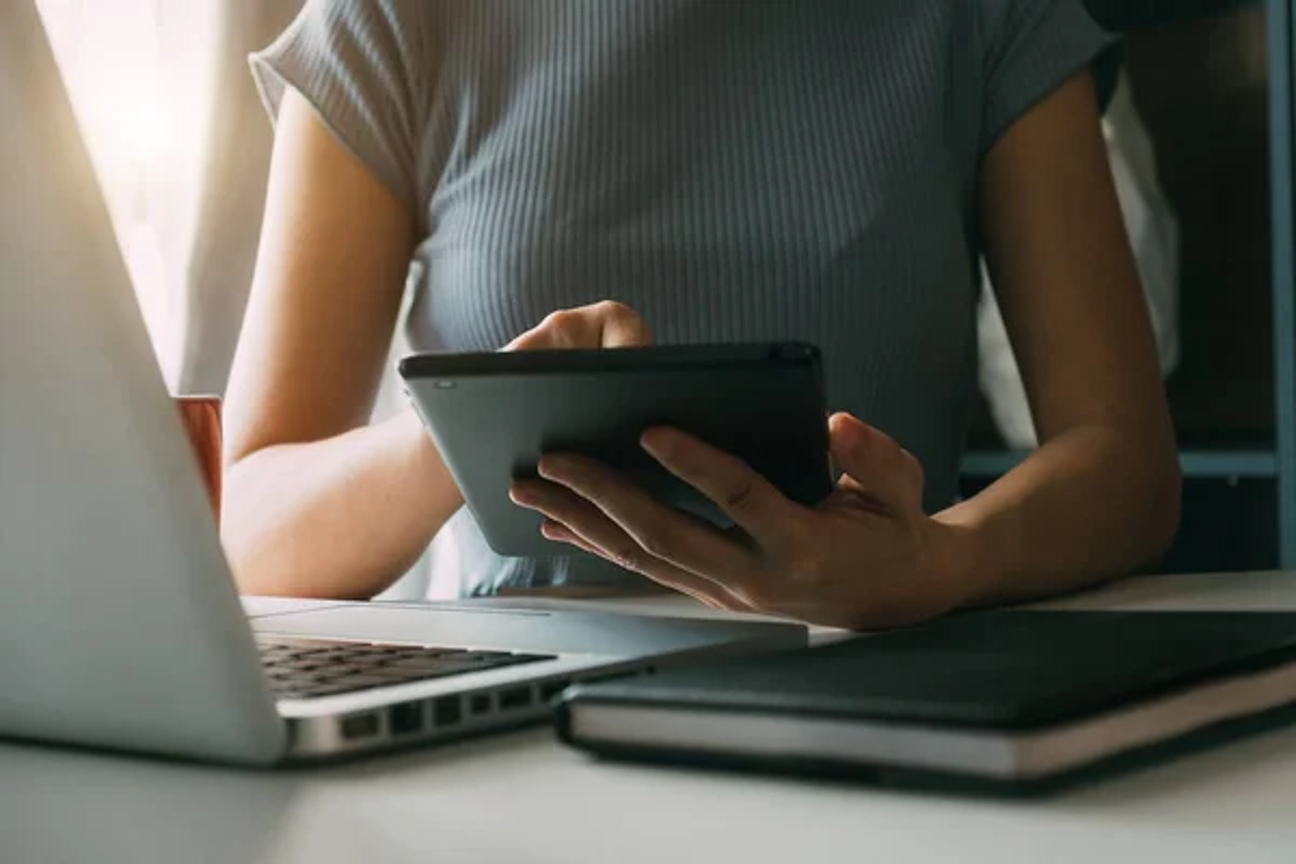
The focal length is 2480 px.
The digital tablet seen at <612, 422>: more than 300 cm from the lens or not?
no
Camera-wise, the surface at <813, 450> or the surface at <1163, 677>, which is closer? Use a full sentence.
From the camera's viewpoint, the closer of the surface at <813, 450> and the surface at <1163, 677> is the surface at <1163, 677>.
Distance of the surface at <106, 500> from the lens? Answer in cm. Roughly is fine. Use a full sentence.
The surface at <106, 500> lies at roughly 90 cm from the camera.
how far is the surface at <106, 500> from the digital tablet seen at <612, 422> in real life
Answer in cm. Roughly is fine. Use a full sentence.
The digital tablet seen at <612, 422> and the surface at <106, 500> are 32 cm apart.
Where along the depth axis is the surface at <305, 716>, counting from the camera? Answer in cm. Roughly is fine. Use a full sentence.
The estimated depth of the surface at <305, 716> from the camera is 96 cm.
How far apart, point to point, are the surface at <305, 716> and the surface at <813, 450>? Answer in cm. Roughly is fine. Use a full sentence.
The straight-line distance between the surface at <305, 716> and the surface at <813, 450> is 33 cm.
